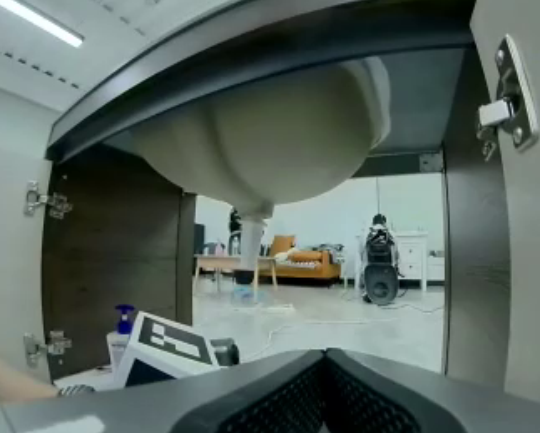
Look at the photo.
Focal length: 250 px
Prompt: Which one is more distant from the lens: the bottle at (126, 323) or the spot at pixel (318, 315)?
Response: I'd go with the spot at pixel (318, 315).

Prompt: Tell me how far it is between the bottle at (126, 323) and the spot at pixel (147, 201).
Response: Close to 0.36 meters.

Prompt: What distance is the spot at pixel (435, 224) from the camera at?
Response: The depth is 3.42 meters.

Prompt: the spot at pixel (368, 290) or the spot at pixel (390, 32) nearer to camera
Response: The spot at pixel (390, 32), I think.

